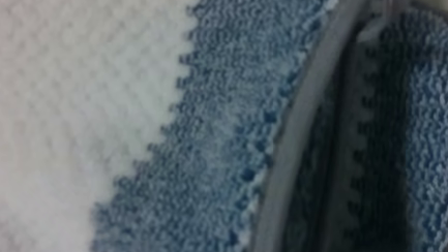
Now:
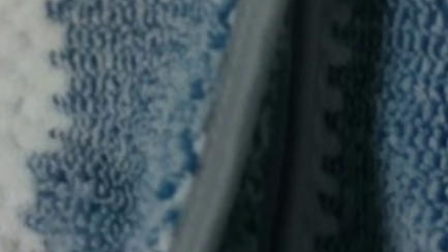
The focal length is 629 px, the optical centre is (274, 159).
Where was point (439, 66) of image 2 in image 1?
[425, 123]
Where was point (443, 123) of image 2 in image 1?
[427, 154]
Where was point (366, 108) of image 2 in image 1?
[384, 144]
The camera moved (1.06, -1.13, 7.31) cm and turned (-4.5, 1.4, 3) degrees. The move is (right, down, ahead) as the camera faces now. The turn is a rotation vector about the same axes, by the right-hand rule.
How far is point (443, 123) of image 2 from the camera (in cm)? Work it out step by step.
Same point in image 1: (427, 154)
Lens distortion: small
Without the rotation = (427, 154) rotated by (4.5, -1.4, -3) degrees = (410, 97)
Shift in x = 410 - 443 = -33 px
Pixels from centre = 410 - 274 = 136 px
Depth = (focal length * move right - pixels from centre * move ahead) / shift = (629 * 1.06 - 136 * 7.31) / (-33) = (666.74 - 994.16) / (-33) = -327.42 / (-33) = 9.9 cm
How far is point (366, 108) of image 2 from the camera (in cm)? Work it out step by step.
Same point in image 1: (384, 144)
Lens distortion: small
Without the rotation = (384, 144) rotated by (4.5, -1.4, -3) degrees = (367, 89)
Shift in y = 89 - 108 = -19 px
Pixels from centre = 89 - 159 = -70 px
Depth = (focal length * move down - pixels from centre * move ahead) / shift = (629 * (-1.13) - (-70) * 7.31) / (-19) = (-710.77 - (-511.7)) / (-19) = -199.07 / (-19) = 10.5 cm
